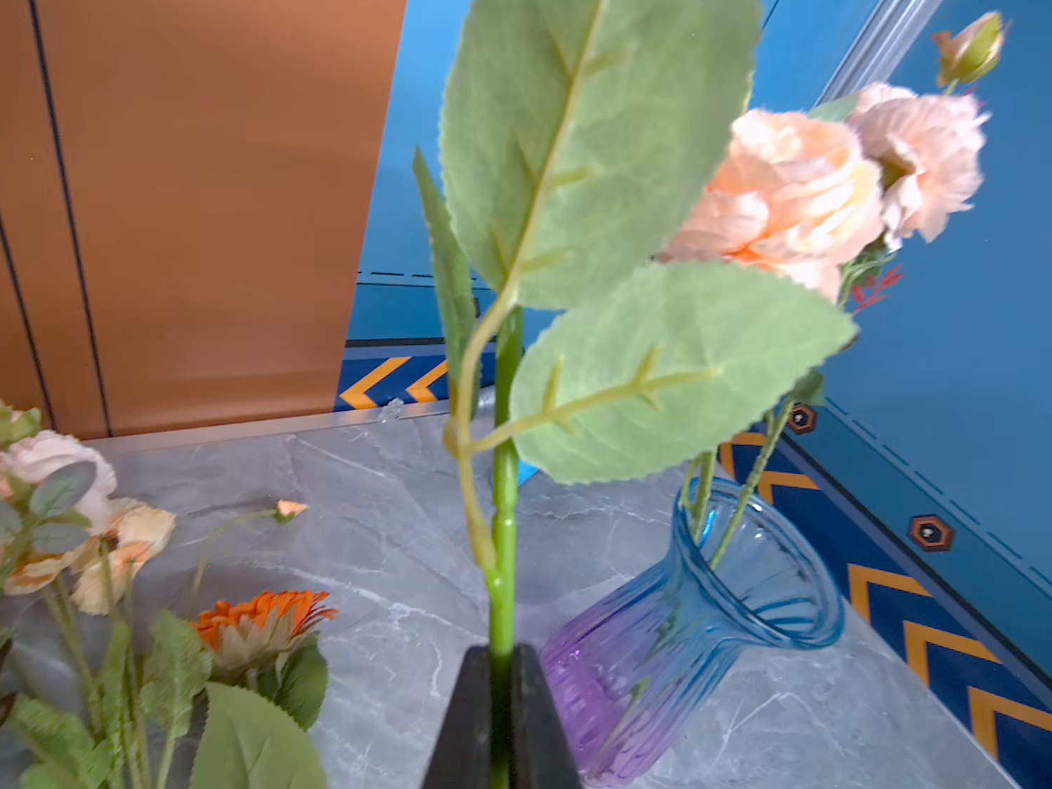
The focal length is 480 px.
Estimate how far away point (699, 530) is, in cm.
26.7
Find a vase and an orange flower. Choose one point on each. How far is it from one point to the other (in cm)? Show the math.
Vase: pixel (638, 660), depth ≈ 30.4 cm
Orange flower: pixel (251, 633), depth ≈ 29.1 cm
Gap in the image plane ≈ 24.2 cm
Depth gap = 30.4 − 29.1 = 1.3 cm
Straight-line distance = √(gap in the image plane² + depth gap²) = √(24.2² + 1.3²) = 24.2 cm
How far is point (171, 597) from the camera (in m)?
0.346
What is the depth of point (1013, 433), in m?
0.538
